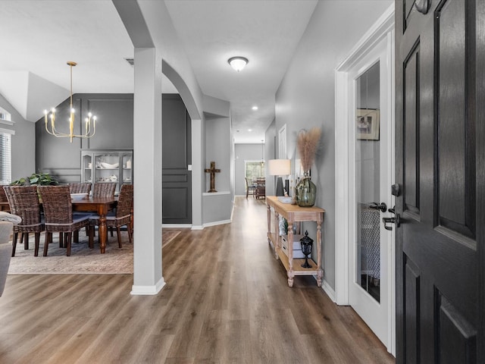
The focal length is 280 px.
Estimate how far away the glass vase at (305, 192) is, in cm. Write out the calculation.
Edges: (306, 174), (306, 207)
True span ~ 32.8 cm
Apparent span = 207 - 174 = 33 px
Distance from the camera = focal length * true span / apparent span = 280 * 32.8 / 33 = 278.3 cm
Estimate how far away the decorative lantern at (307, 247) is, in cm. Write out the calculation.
Edges: (306, 230), (306, 268)
True span ~ 37.0 cm
Apparent span = 268 - 230 = 38 px
Distance from the camera = focal length * true span / apparent span = 280 * 37.0 / 38 = 272.6 cm
